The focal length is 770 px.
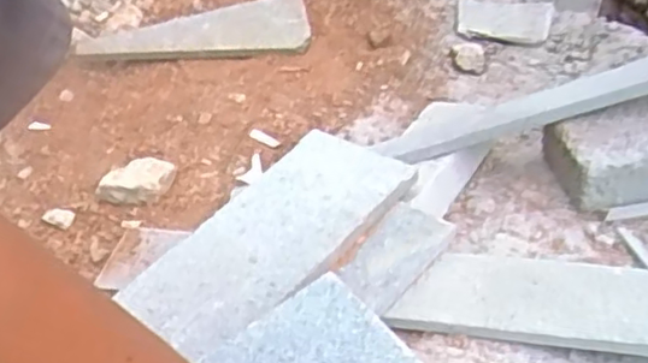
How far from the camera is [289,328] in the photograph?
20.66 inches

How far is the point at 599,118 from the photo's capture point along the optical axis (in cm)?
72.3

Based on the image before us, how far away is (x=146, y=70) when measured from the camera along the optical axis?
0.966 meters

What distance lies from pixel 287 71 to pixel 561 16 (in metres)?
0.363

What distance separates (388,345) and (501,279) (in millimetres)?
153

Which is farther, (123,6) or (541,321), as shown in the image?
(123,6)

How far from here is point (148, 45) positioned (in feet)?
3.224

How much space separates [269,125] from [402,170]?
9.35 inches

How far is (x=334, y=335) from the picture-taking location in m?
0.521

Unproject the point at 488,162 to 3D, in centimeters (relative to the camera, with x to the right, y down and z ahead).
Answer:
(17.0, -1.9, 80.1)

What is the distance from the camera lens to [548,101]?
73.4 centimetres

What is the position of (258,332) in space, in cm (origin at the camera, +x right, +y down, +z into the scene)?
(-4.4, 10.2, 52.4)

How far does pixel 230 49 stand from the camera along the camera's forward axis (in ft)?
3.284

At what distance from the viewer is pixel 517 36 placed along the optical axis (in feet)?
3.250

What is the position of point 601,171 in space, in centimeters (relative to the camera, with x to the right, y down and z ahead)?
(24.4, -0.9, 68.2)

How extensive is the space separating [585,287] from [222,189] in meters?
0.390

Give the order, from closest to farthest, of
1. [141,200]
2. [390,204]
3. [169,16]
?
[390,204] → [141,200] → [169,16]

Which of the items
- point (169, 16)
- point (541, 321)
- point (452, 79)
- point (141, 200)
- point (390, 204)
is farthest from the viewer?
point (169, 16)

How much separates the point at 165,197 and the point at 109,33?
0.304 metres

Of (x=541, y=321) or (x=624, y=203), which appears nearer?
(x=541, y=321)

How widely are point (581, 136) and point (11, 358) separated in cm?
58.7

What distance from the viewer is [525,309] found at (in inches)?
23.77

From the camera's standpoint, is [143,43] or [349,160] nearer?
[349,160]
